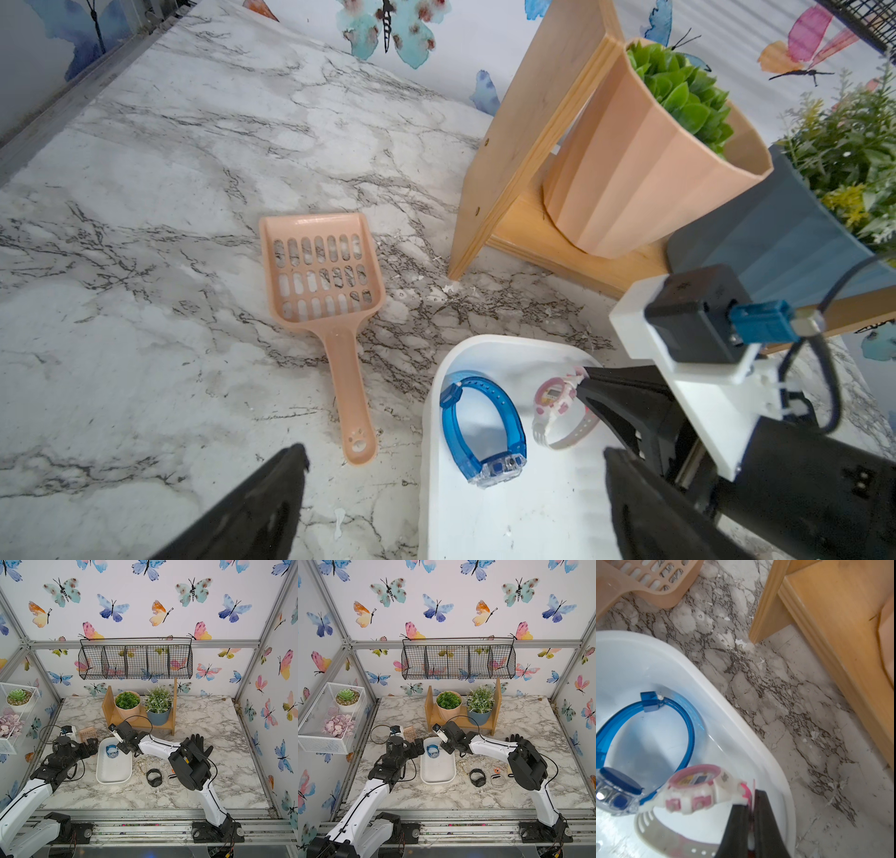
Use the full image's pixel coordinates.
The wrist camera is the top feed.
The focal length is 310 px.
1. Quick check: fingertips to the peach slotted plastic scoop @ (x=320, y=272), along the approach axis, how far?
19.3 cm
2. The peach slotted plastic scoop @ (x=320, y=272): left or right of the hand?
Left
